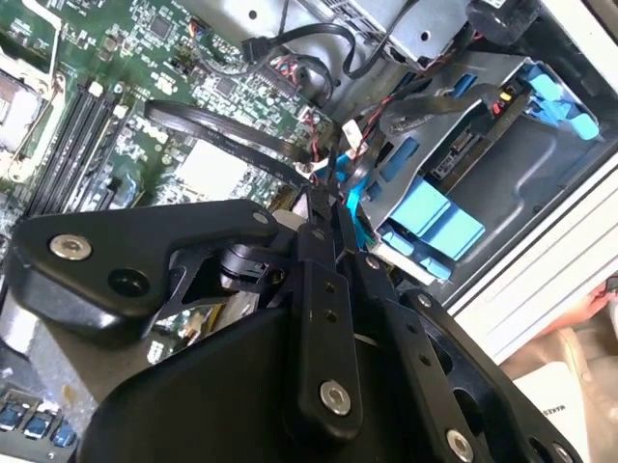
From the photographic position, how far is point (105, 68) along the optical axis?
0.280 meters

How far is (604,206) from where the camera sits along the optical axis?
0.400 m

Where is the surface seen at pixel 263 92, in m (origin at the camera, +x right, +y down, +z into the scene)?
(-0.035, -0.109, 0.298)

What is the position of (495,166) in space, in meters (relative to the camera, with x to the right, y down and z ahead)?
(0.129, -0.044, 0.260)

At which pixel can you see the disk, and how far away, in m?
(435,217), 0.208 m

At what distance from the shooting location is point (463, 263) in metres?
0.237

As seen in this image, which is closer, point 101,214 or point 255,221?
point 101,214

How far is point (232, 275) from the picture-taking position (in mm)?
104

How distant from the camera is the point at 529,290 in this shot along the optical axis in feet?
1.475

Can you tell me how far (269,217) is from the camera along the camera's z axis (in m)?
0.113

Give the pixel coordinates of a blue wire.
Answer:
[352,204]

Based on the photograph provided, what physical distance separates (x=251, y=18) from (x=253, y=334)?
277 mm

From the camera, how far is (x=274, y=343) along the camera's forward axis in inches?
3.09

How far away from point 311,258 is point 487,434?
59 millimetres

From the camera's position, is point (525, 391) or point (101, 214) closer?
point (101, 214)

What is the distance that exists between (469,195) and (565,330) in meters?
0.569

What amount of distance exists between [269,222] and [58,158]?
27.1 centimetres

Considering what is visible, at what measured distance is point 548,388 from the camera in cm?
57.0

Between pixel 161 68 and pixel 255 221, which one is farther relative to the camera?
pixel 161 68
